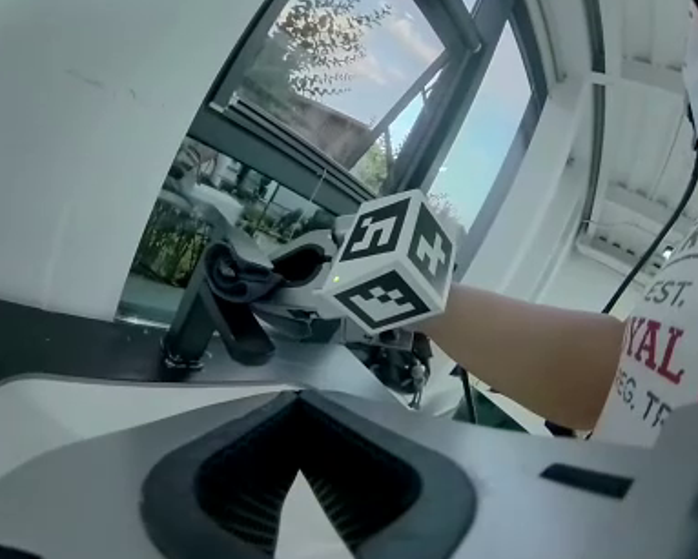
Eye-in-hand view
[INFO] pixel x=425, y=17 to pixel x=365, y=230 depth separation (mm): 536
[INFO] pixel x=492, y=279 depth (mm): 1583
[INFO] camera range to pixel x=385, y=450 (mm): 71
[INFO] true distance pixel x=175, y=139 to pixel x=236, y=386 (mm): 329
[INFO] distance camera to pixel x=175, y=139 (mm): 254
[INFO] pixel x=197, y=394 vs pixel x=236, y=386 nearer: pixel x=197, y=394
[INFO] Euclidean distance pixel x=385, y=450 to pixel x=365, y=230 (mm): 161
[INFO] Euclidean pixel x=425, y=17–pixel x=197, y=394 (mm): 1257
